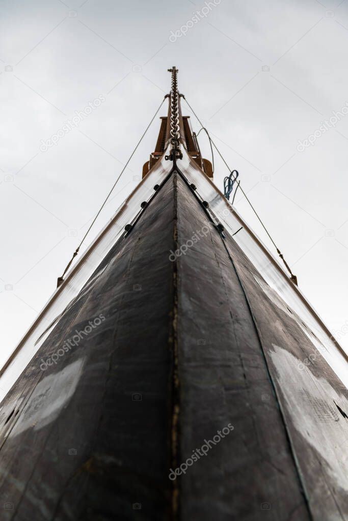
Input: What's the range from the camera to the anchor chain?
Output: about 2.82 metres
